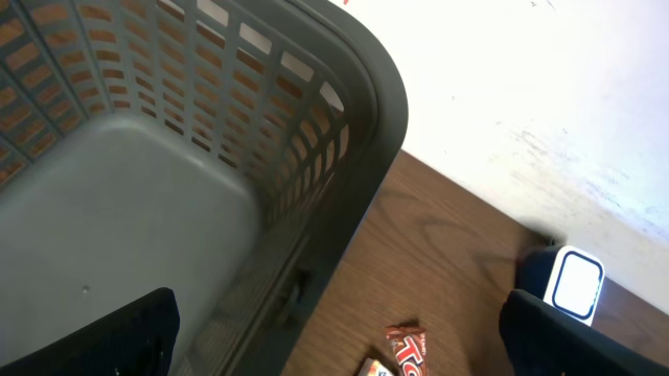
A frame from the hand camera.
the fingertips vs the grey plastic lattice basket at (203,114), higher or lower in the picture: lower
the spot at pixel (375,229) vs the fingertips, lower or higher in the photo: higher
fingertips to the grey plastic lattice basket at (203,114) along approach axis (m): 0.275
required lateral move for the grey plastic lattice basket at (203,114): left
